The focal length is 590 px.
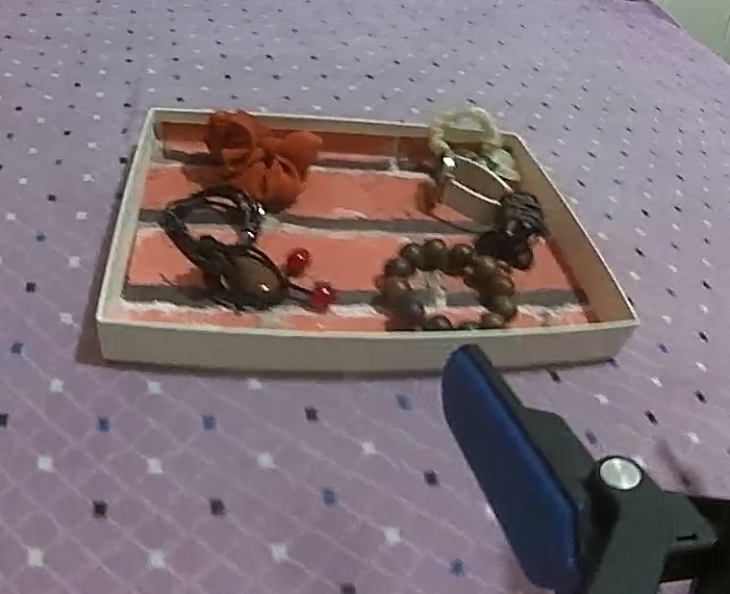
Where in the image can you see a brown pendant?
(226,249)

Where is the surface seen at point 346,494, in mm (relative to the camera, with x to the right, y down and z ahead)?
(-5, 97, 281)

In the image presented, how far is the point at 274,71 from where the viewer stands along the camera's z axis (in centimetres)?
60.4

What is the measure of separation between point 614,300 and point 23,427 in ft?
1.22

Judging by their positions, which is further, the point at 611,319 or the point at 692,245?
the point at 692,245

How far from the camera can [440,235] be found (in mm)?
445

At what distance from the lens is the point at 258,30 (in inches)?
27.70

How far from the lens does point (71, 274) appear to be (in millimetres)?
343

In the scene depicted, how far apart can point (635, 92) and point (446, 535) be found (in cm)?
72.0

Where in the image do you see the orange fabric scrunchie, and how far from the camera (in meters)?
(260,158), 0.426 meters

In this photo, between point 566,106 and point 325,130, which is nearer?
point 325,130

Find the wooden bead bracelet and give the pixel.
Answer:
(447, 288)

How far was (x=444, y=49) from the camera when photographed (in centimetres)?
74.0

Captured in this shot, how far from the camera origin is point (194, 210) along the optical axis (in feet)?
1.34

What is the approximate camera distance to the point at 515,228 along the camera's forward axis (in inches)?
16.37

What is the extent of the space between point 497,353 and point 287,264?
0.15 meters

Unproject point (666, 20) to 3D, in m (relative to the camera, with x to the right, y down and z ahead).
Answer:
(0.774, -0.600, 1.199)

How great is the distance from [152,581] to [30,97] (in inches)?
18.91

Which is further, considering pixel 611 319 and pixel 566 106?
pixel 566 106

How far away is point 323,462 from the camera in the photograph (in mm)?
292

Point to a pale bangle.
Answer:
[466, 182]
